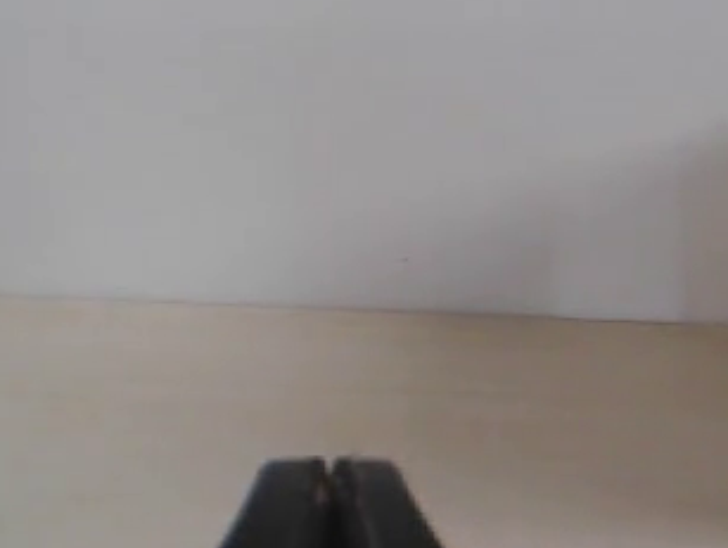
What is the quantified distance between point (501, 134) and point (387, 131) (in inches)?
2.49

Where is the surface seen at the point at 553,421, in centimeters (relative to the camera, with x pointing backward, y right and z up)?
(-59.0, 9.5, -7.3)

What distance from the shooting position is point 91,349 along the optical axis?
2.161 ft

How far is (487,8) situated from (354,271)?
175 millimetres

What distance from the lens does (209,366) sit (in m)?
0.642

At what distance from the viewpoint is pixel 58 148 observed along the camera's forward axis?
0.673 metres

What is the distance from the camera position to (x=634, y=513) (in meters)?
0.517

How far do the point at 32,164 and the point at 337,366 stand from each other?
217 mm

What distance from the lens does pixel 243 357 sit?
652mm

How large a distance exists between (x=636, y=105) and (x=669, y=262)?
3.84 inches

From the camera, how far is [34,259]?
2.327ft

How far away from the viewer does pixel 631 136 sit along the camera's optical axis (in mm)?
643

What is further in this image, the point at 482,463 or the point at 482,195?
the point at 482,195

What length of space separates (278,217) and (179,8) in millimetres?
134

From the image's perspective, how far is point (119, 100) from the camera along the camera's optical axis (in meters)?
0.657

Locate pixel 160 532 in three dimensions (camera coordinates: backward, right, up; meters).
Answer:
(-0.500, -0.087, -0.110)

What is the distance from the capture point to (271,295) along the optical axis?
0.707m

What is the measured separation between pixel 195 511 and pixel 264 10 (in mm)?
272

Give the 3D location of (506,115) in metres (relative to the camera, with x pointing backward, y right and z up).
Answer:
(-0.643, 0.078, 0.088)

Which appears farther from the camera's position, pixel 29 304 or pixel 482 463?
pixel 29 304

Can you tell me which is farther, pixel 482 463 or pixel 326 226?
pixel 326 226
